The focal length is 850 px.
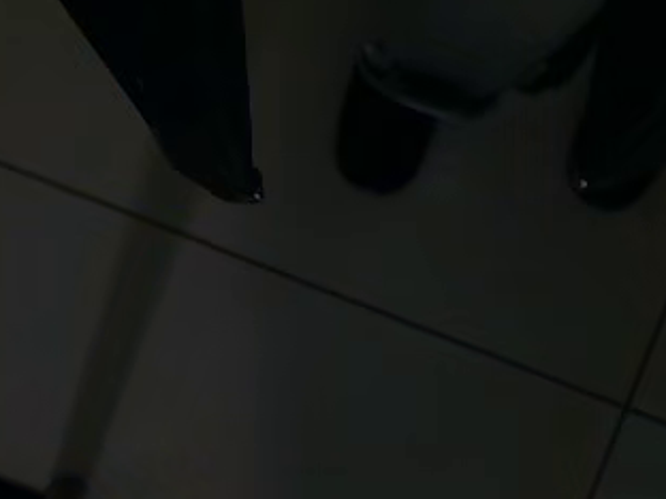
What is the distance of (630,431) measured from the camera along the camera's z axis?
678 mm

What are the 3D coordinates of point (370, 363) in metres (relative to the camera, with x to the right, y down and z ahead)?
(0.030, 0.090, 0.672)

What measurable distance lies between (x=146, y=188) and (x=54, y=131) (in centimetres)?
8.4

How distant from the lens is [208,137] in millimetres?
91

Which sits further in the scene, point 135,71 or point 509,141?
point 509,141

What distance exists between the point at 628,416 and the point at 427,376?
0.168 m

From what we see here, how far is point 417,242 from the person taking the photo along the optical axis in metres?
0.675

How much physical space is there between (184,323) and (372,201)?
0.576ft

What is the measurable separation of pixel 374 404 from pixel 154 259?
0.679 feet

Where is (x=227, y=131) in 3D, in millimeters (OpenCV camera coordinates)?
(-11, -13, 92)

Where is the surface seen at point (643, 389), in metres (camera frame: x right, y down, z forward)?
(0.252, 0.113, 0.679)

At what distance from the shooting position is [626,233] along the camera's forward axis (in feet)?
2.229

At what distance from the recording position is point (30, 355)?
663 mm

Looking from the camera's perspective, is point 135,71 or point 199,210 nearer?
point 135,71

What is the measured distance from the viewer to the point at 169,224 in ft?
2.193

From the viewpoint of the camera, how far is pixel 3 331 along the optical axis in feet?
2.175

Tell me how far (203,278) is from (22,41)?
23.0 centimetres

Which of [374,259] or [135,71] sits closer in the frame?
[135,71]

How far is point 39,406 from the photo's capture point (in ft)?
2.172

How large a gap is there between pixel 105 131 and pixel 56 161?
45mm

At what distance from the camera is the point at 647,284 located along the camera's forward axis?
26.76 inches
